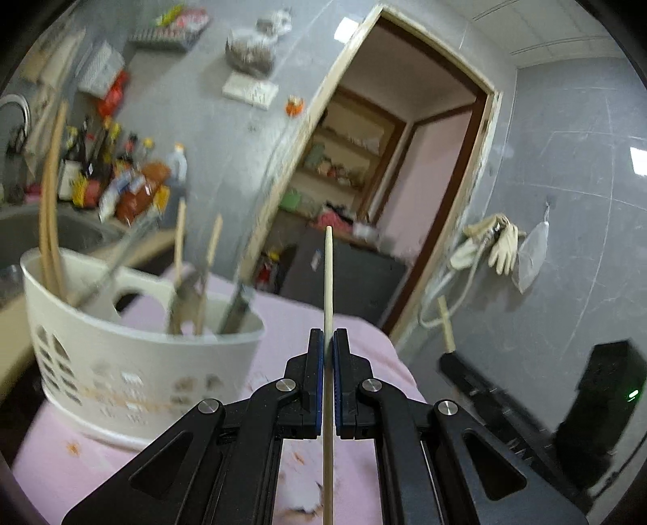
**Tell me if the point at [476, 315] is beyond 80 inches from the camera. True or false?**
false

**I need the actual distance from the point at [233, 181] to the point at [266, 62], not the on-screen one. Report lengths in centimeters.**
41

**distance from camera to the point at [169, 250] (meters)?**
0.57

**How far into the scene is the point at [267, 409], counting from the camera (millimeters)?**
68

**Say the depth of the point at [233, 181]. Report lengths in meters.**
0.70

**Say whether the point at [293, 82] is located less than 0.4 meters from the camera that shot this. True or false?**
false

